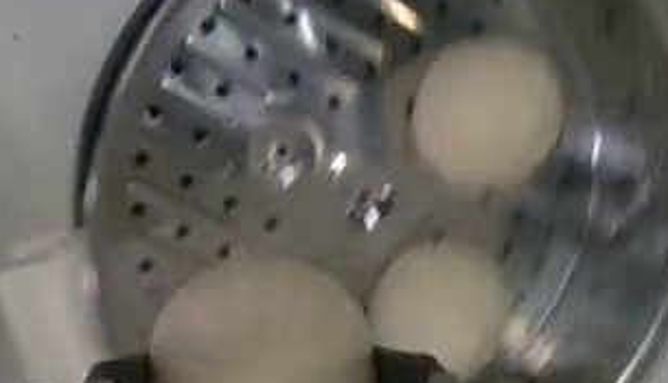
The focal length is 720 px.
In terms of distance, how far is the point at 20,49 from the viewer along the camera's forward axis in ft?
1.433

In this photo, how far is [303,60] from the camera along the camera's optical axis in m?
0.355

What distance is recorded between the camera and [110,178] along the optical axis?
1.051 ft

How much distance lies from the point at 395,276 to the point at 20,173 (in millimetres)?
250

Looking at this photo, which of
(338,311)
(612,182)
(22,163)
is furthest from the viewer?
(22,163)

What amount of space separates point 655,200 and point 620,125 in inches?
1.65

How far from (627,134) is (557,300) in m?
0.097

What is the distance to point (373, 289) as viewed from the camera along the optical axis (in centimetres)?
38.9

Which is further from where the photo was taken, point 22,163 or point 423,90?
point 22,163

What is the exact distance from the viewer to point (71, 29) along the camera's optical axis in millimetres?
446

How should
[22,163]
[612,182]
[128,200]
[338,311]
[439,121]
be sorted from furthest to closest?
[22,163]
[612,182]
[439,121]
[128,200]
[338,311]

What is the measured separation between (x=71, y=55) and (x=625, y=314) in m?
0.357

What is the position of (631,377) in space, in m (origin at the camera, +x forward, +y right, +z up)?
(0.381, 0.149, -0.094)

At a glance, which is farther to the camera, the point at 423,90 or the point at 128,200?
the point at 423,90

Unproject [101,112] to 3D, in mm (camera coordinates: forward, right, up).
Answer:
(317, -105, 36)

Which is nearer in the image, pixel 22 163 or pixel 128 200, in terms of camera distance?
pixel 128 200

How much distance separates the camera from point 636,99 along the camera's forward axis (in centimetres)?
38.3

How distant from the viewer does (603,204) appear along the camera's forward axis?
40.8 cm

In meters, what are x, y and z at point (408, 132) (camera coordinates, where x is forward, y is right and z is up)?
(0.380, 0.037, 0.030)

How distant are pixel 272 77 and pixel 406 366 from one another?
0.175 meters

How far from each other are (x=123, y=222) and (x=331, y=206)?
0.346 feet

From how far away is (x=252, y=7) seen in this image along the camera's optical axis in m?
0.339

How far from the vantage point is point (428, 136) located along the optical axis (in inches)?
14.63
